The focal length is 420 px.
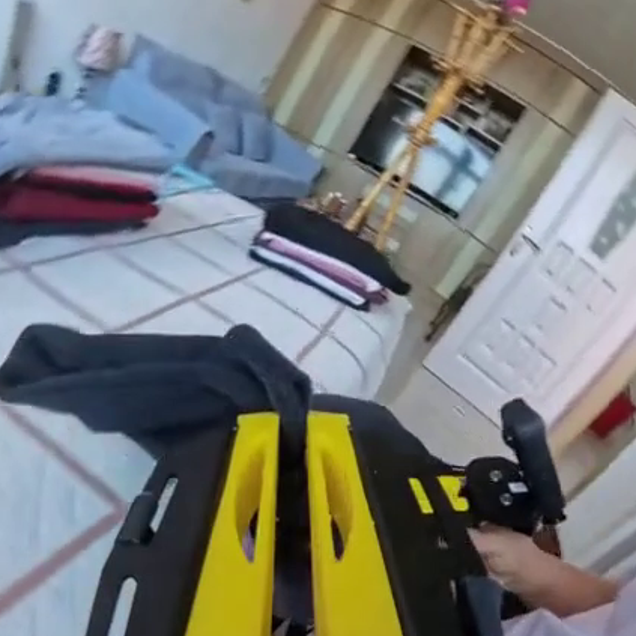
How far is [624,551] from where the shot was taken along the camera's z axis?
0.941m

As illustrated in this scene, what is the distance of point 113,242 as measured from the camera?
0.712 meters

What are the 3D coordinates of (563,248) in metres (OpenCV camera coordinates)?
(1.359, -0.441, 2.183)

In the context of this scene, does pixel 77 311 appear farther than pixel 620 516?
No

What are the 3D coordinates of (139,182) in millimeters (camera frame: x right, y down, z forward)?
(-309, -254, 709)

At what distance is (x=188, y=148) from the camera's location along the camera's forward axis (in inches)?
79.63

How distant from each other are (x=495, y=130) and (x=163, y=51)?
9.214 feet

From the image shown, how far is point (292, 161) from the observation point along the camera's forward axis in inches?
142.95

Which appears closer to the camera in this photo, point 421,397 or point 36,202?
point 36,202

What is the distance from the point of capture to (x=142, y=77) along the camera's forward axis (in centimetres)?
211.1

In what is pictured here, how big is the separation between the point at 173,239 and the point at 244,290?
207mm

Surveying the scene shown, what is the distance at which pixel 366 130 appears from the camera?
12.748ft

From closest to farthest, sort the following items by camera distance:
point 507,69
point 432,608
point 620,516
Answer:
point 432,608 → point 620,516 → point 507,69

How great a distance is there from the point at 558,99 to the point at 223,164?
9.586 ft

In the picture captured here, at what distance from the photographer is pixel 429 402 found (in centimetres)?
225.8

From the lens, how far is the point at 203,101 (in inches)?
106.77

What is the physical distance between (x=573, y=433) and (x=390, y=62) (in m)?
3.384

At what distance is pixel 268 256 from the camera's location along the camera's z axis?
0.960 meters

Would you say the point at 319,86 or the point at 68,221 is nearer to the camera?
the point at 68,221

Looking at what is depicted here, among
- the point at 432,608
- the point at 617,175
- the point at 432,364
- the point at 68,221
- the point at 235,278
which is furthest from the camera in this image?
the point at 432,364

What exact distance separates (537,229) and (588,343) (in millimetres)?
696

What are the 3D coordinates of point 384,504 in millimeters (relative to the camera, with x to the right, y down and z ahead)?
(15, 40, 85)

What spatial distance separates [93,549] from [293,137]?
4203mm
